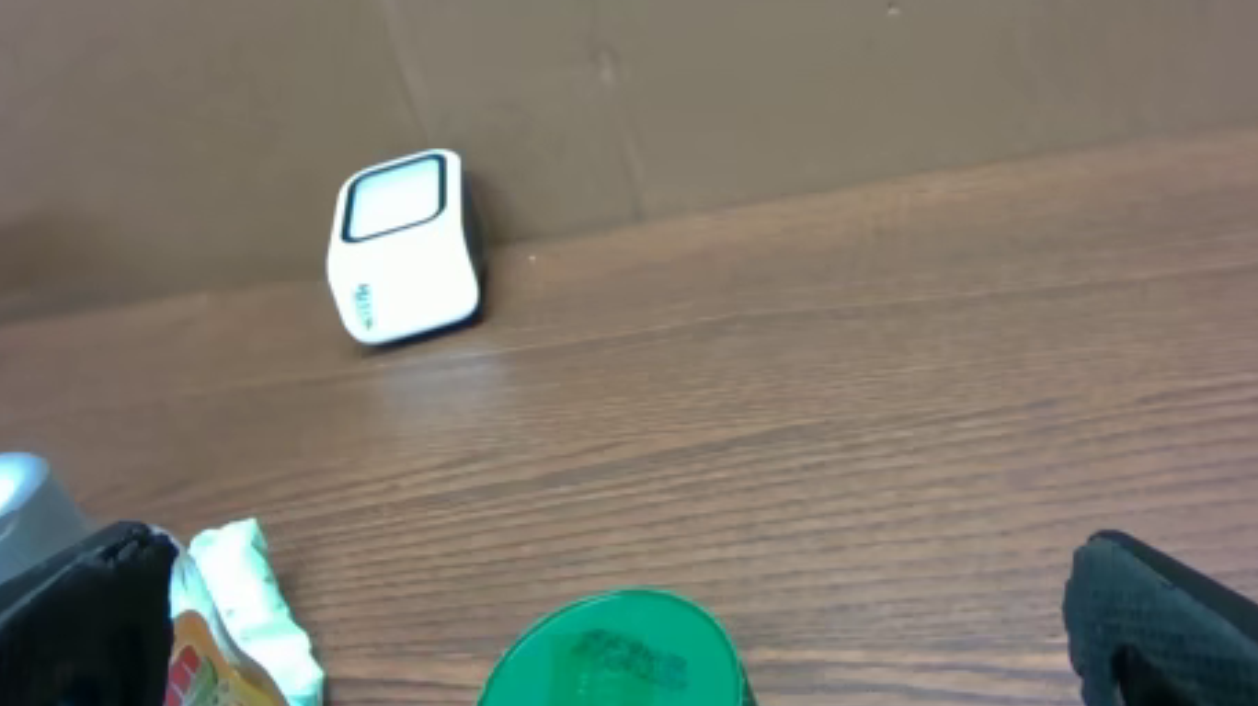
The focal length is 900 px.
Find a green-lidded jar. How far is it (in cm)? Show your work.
Pixel: (622, 674)
Opposite edges: (495, 667), (743, 667)
Span in the image = 743 - 495 = 248 px
Physical span ≈ 6.2 cm
Distance = focal length × physical span / span in the image = 900 × 6.2 / 248 = 22.5 cm
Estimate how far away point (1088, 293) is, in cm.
43.6
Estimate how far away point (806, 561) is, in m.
0.332
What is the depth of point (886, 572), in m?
0.318
